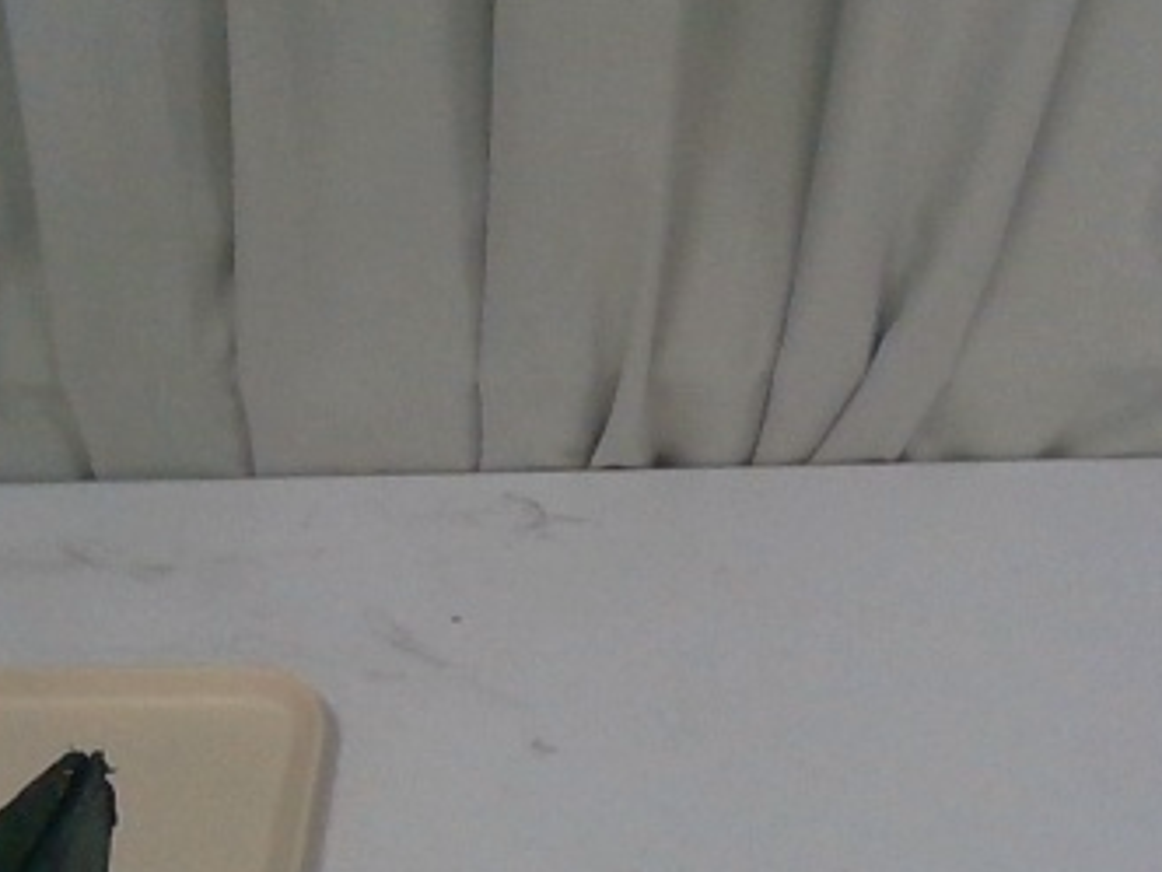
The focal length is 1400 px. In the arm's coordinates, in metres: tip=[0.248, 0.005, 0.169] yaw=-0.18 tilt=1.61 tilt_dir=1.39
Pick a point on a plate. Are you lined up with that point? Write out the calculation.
Plate: pixel (197, 817)
Going straight down, the gripper lands: below the picture
Gap right in the picture ~ -0.115 m
Gap up in the picture ~ 0.269 m
Picture right, in the arm's axes = (cos(yaw), sin(yaw)) = (cos(-0.18), sin(-0.18)) = (0.984, -0.179)
Picture up, in the arm's axes = (-sin(yaw), cos(yaw)) = (0.179, 0.984)
Move = gap right * picture right + gap up * picture up = -0.115 * (0.984, -0.179) + 0.269 * (0.179, 0.984) = (-0.065, 0.285) m
Goal = tip + move = (0.248, 0.005) + (-0.065, 0.285) = (0.183, 0.290) m
Length of the move = sqrt((-0.065)**2 + 0.285**2) = 0.292 m
Lined up (within 0.02 m)? 0.292 >= 0.02, so no
